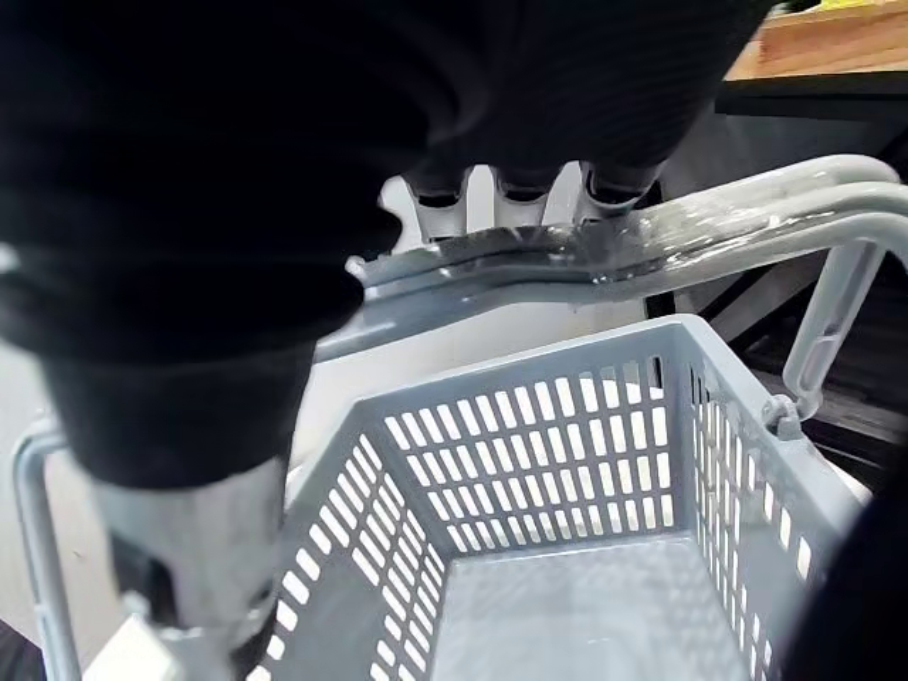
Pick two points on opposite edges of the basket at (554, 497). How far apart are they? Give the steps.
Actual size ~ 24.7 cm
Endpoints: (297, 497), (851, 497)
Size in pixels = 851 - 297 = 554 px
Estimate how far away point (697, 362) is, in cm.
23.8
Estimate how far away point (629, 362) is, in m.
0.28
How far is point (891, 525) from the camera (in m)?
0.15
